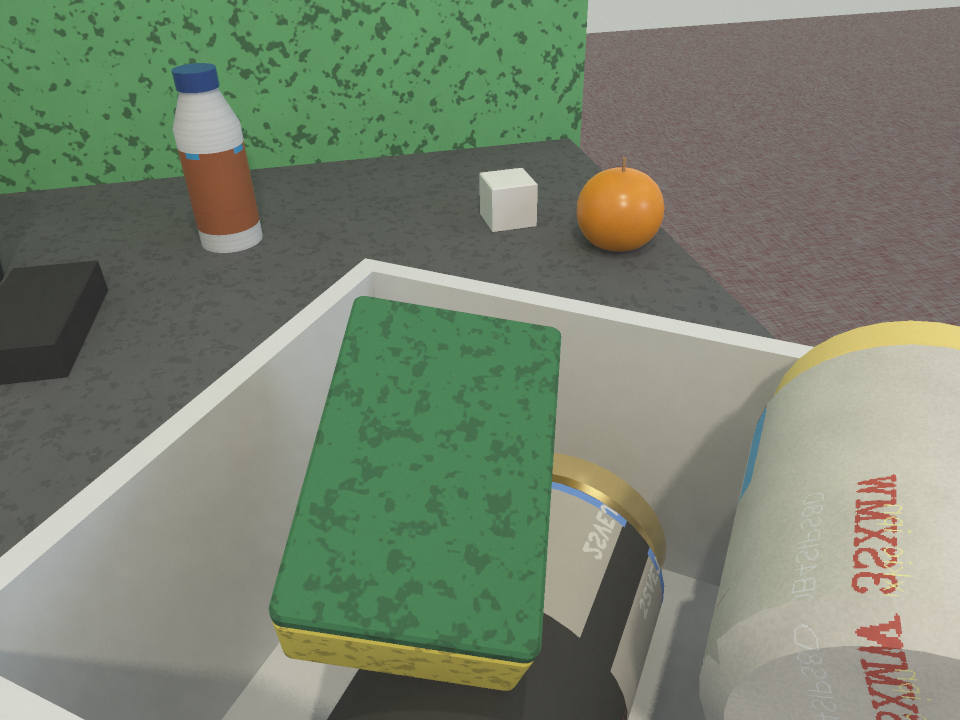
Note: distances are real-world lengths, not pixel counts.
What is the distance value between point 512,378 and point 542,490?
0.110ft

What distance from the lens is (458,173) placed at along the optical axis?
28.07 inches

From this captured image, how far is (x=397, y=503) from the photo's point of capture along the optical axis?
180 millimetres

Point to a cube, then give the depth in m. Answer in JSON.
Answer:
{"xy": [508, 199], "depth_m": 0.591}

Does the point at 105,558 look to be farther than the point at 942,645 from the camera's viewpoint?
Yes

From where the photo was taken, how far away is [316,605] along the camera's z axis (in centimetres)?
16.5

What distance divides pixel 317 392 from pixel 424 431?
0.326 feet

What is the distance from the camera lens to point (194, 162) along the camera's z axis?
54.3 centimetres

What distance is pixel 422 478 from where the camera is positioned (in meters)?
0.185

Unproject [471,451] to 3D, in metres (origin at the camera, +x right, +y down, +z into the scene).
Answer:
(-0.002, 0.023, 0.191)

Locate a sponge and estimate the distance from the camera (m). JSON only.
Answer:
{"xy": [426, 500], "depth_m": 0.182}

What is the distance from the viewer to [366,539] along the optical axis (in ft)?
0.572

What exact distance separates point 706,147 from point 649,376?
2808 millimetres

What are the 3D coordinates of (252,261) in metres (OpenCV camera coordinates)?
(-0.173, -0.075, 0.571)

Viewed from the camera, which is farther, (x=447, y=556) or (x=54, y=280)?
(x=54, y=280)

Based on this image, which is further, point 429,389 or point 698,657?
point 698,657

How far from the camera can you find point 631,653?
22.6cm

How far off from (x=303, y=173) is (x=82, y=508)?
57.4 centimetres

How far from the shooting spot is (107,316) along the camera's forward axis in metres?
0.508
